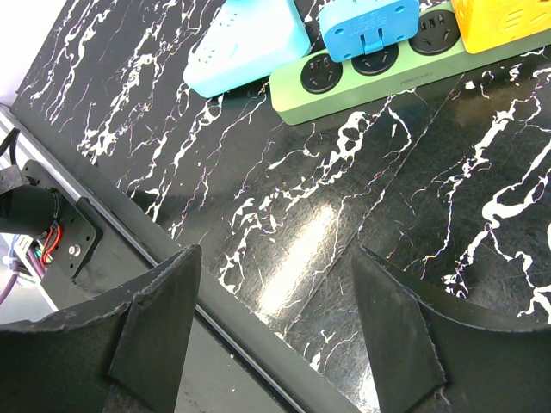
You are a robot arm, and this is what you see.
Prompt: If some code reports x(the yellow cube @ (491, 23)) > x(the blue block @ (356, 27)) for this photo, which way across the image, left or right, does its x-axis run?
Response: right

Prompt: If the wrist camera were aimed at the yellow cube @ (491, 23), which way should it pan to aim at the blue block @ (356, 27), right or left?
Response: left

